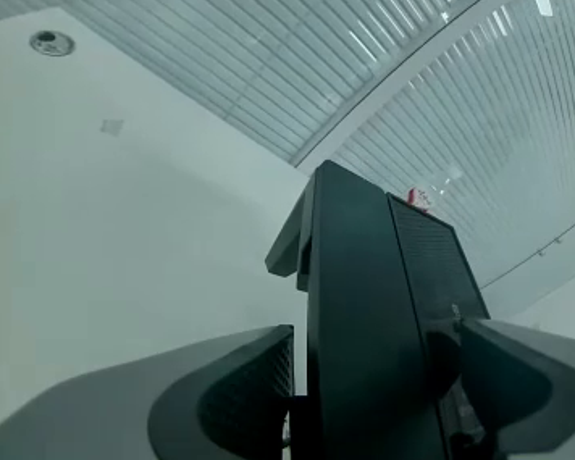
Question: Along the viewing direction, how far away is the spot at (163, 176) in inches? Tell me briefly.
Answer: Depth: 11.0 in.

Question: distance camera the spot at (390, 94)
[inches] Tell me briefly.
Answer: Close to 13.3 in.

Question: How far do you reckon the spot at (163, 176) is from the spot at (538, 250) in inches? Tell me briefly.
Answer: Approximately 51.9 in.

Question: The spot at (538, 250) is how far from the camera in inches? Tell me briefly.
Answer: About 27.9 in.

